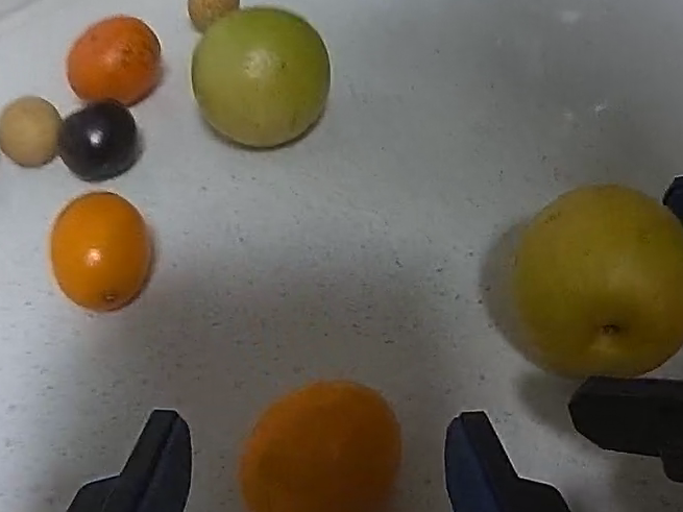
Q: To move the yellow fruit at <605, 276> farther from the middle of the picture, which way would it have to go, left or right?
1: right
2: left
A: 1
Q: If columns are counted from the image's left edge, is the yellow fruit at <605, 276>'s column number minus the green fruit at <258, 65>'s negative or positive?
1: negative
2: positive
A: 2
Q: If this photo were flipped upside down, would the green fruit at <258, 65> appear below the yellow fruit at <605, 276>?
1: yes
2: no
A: 1
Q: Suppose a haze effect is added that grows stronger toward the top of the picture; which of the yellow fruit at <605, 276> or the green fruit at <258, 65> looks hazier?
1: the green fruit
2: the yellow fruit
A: 1
